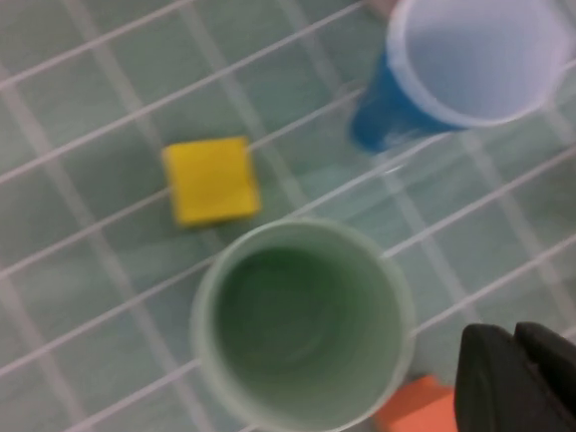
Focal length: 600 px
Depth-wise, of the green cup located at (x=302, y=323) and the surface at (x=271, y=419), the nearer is the surface at (x=271, y=419).
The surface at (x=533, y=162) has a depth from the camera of 341 mm.
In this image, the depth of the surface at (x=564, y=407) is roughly 86 mm.
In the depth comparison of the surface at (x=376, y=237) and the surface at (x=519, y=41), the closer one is the surface at (x=519, y=41).
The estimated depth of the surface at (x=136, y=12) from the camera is 319 mm.
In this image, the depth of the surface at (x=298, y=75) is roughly 328 mm.
